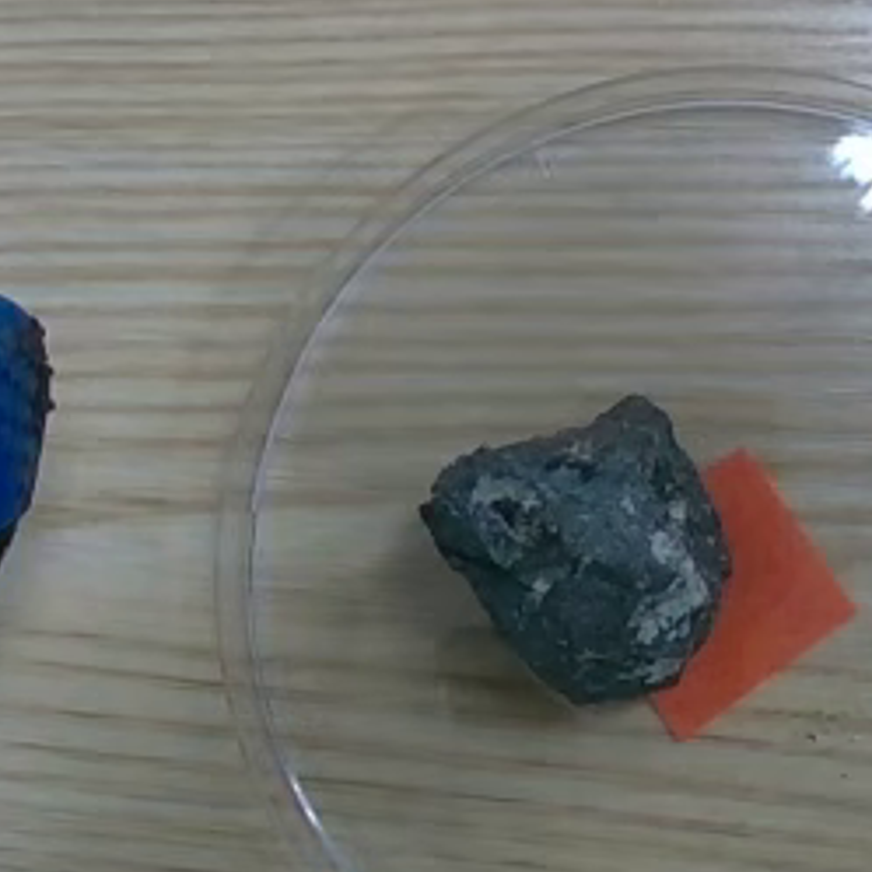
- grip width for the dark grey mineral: 2.1 cm.
